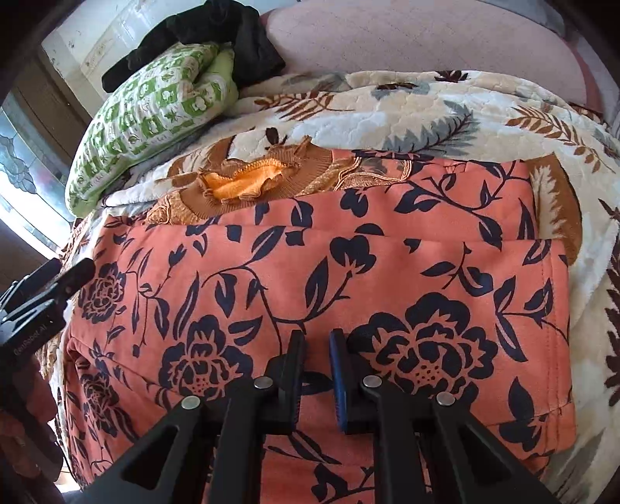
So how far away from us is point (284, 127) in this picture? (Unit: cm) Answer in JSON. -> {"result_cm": 23.6}
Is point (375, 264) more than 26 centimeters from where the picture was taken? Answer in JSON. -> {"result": false}
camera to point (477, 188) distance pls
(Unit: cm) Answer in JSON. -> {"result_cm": 12.3}
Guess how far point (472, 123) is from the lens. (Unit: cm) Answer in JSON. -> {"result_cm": 17.9}
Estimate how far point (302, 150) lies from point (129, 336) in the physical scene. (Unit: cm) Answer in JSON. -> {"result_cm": 22.1}
